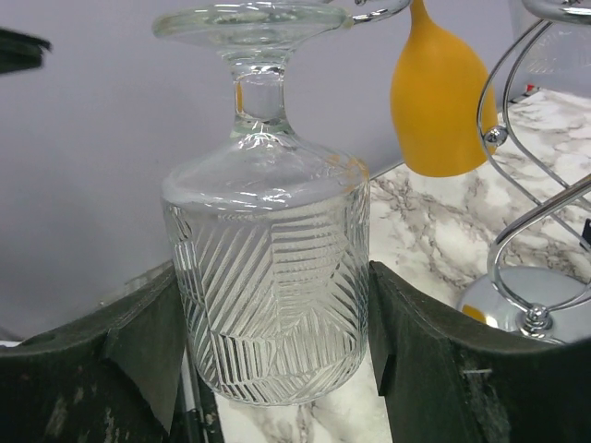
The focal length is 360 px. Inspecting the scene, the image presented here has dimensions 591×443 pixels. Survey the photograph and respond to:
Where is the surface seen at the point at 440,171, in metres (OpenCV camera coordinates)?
(0.118, -0.044, 0.301)

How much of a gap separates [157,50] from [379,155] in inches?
15.58

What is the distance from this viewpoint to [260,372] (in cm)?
10.9

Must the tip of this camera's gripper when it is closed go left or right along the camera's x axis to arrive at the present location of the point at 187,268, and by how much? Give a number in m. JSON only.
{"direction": "left", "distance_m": 0.027}

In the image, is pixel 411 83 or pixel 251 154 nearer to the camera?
pixel 251 154

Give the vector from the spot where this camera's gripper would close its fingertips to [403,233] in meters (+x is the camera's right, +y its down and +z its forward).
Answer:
(0.151, -0.007, 0.353)

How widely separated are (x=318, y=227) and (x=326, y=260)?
0.035 ft

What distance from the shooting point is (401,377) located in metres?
0.11

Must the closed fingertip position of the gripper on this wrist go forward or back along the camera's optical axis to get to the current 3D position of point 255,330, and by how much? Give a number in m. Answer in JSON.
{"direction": "back", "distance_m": 0.044}

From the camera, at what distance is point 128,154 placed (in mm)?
504

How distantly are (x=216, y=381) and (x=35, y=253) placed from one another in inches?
21.77

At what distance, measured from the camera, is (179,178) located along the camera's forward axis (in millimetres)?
105

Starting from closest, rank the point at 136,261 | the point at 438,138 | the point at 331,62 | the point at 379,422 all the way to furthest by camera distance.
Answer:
the point at 438,138
the point at 379,422
the point at 331,62
the point at 136,261

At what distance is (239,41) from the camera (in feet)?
0.31

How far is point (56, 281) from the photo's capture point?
569mm

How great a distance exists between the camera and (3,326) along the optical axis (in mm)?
578

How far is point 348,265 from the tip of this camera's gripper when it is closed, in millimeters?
45

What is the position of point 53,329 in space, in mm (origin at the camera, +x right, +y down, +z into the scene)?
(-416, 178, 606)

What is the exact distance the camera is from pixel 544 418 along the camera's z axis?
0.164ft

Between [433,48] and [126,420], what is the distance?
267mm

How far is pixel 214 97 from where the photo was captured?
0.51 m

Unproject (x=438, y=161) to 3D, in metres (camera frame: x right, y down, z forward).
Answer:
(0.114, -0.051, 0.293)

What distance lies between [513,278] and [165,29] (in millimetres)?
408

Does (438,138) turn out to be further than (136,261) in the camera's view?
No

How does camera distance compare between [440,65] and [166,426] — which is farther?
[440,65]

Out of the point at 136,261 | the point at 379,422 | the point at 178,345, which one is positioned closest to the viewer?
the point at 178,345

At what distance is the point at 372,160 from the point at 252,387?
58.9 cm
